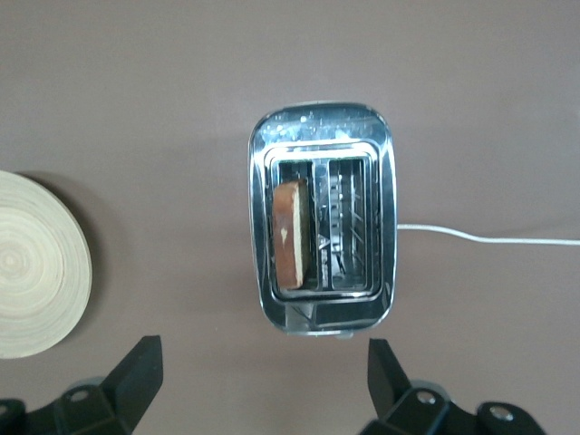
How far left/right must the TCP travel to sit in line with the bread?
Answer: right by 0.011 meters
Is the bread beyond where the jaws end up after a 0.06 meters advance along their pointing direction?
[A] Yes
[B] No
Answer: A
